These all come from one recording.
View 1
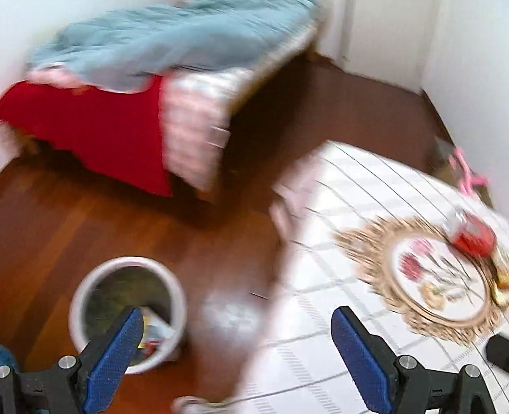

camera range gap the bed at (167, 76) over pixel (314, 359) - 0.362 meters.
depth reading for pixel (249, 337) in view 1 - 0.651 meters.
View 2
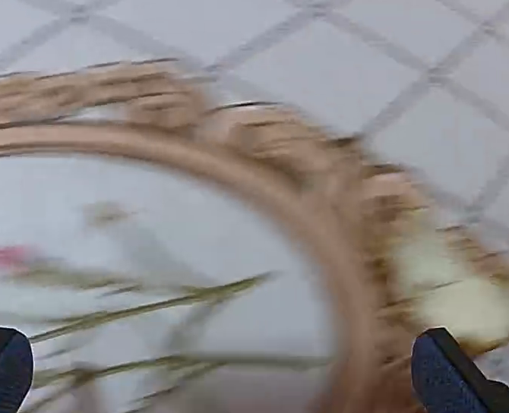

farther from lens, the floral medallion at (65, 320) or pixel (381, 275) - Pixel (381, 275).
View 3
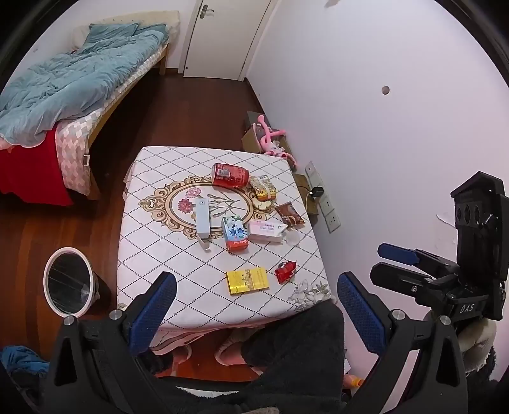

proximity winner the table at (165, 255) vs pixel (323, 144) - The table at (165, 255).
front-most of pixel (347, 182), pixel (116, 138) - Pixel (347, 182).
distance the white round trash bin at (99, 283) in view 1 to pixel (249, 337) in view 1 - 0.425 meters.
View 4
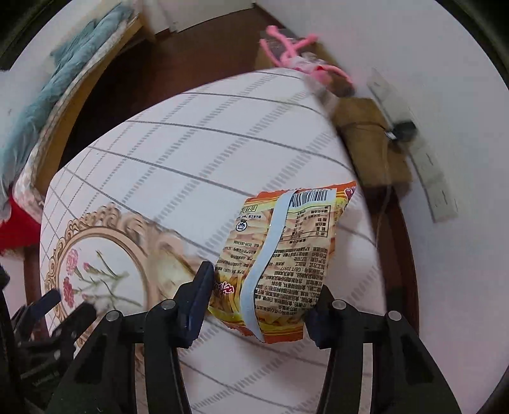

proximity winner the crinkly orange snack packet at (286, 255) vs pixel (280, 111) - The crinkly orange snack packet at (286, 255).
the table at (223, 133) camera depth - 0.189 meters.
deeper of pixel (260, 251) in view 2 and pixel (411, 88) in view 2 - Pixel (411, 88) in view 2.
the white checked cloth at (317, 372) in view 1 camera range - 0.238 meters.
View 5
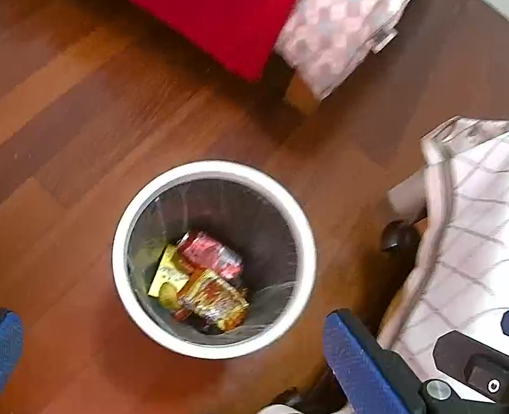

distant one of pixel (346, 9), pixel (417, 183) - Pixel (417, 183).
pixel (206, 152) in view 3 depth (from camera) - 0.653 meters.
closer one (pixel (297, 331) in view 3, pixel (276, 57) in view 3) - Pixel (297, 331) in view 3.
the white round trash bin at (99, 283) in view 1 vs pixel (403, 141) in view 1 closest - The white round trash bin at (99, 283) in view 1.
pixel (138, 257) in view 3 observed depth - 0.396 meters.
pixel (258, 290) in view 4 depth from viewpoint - 0.082 meters.
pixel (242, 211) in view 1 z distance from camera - 0.942 meters.
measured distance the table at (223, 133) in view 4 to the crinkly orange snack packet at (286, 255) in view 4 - 0.152 meters.
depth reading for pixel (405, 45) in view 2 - 0.214 meters.
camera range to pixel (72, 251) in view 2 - 0.155 meters.
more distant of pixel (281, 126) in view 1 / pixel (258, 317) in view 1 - Pixel (281, 126) in view 1.
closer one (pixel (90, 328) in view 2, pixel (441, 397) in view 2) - Pixel (441, 397) in view 2.
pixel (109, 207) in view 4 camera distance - 0.196 meters.
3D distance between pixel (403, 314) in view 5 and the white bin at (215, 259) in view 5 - 0.304 meters.
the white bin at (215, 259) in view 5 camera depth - 0.586 meters.
